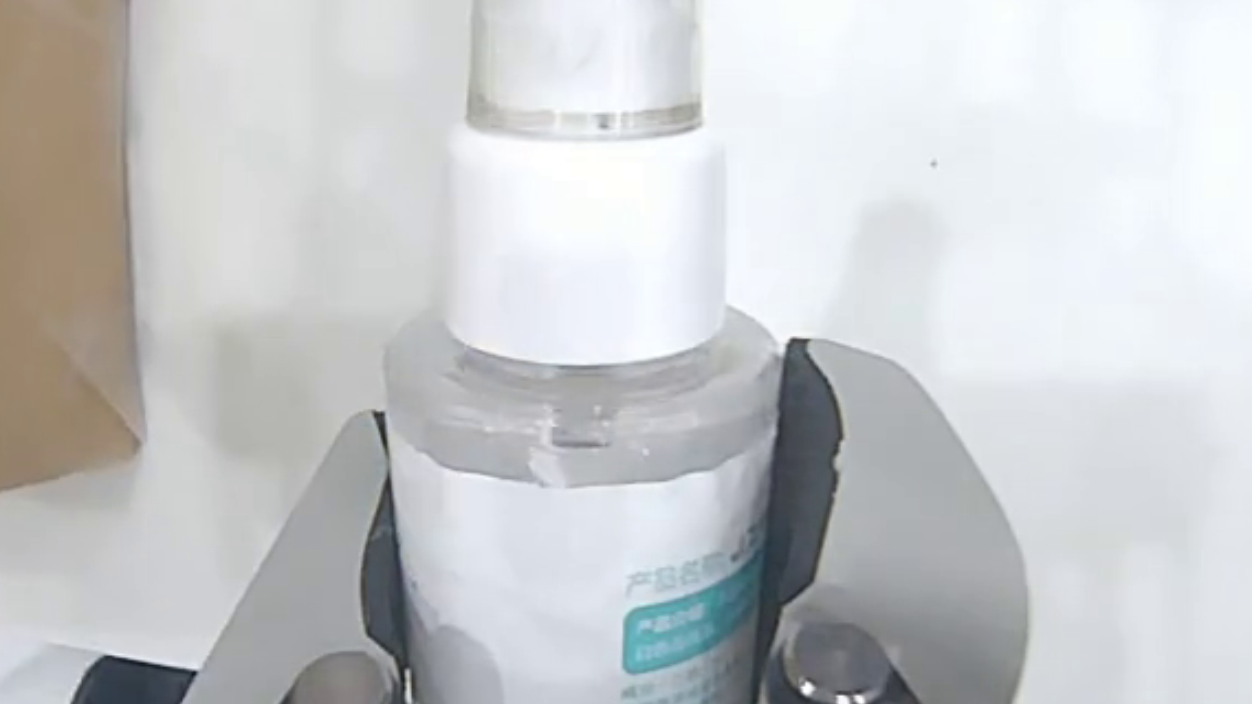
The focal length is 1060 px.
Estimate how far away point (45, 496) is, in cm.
30.0
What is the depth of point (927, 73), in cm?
24.3
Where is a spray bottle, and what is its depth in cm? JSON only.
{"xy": [586, 403], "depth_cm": 9.3}
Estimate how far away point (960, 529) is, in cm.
9.5
